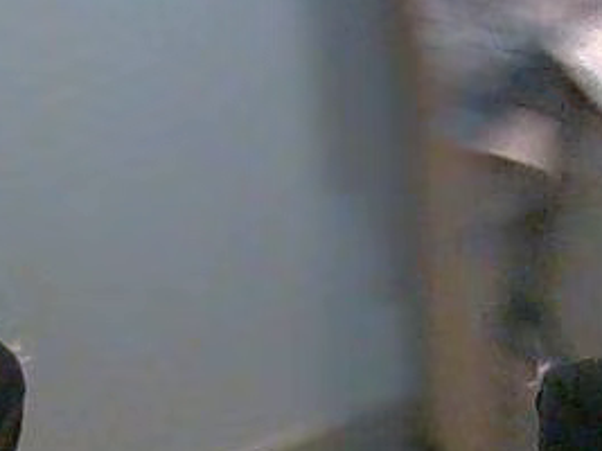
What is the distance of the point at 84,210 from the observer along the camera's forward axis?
0.90 meters

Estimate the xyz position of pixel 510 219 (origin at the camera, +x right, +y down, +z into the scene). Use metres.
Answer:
(0.183, -0.003, 0.832)

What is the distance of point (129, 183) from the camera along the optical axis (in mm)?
912

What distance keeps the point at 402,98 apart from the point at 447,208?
0.13 m

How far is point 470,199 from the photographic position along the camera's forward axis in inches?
33.92

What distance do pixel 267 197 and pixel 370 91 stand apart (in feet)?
0.51

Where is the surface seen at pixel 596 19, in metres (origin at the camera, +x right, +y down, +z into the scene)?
(0.225, -0.157, 0.745)

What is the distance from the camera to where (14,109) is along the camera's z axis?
2.741ft

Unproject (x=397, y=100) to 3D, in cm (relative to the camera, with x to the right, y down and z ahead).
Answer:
(9.8, -12.7, 97.2)

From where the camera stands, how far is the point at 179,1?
2.844 feet

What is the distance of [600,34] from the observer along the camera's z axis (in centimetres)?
74.4

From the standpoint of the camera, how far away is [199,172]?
94.2 cm

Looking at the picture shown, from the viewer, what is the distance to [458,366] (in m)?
0.98

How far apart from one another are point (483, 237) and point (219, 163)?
0.895ft

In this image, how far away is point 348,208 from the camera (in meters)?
1.05
